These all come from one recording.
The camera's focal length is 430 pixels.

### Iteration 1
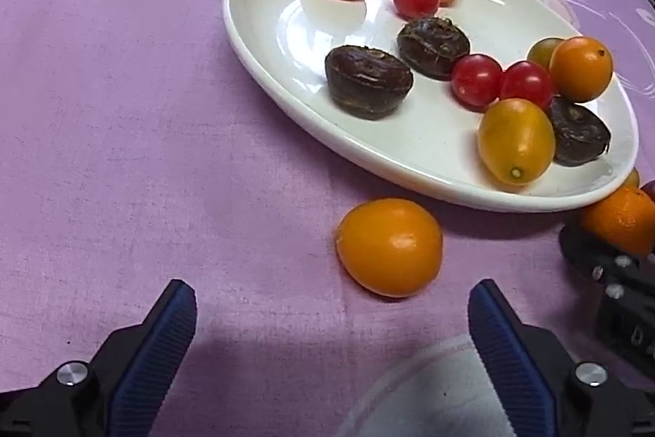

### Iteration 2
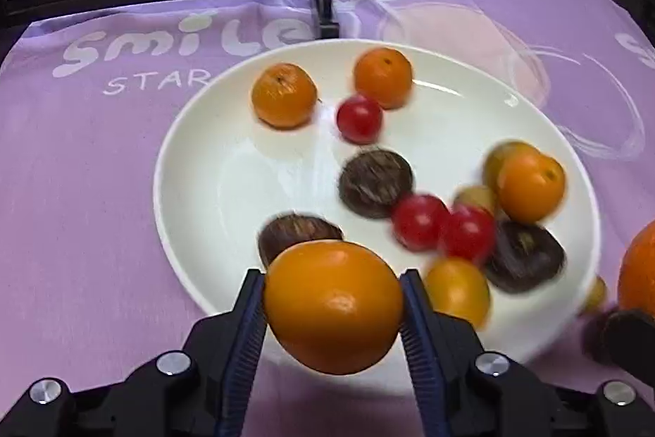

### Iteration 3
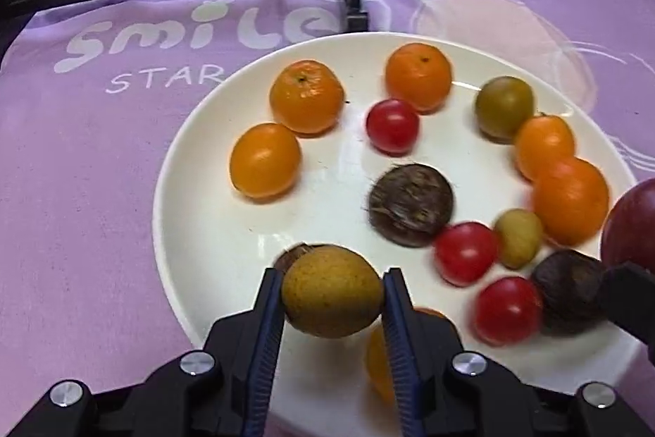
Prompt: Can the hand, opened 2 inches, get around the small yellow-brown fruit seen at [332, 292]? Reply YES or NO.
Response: YES.

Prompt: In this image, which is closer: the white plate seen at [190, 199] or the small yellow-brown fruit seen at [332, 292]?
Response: The small yellow-brown fruit.

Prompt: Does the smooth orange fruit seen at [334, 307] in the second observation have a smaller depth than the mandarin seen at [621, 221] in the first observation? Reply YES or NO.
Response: YES.

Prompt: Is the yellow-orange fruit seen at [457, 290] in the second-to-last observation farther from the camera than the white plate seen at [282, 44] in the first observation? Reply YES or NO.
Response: NO.

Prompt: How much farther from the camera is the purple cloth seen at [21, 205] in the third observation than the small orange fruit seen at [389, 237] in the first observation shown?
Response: 2.7 inches.

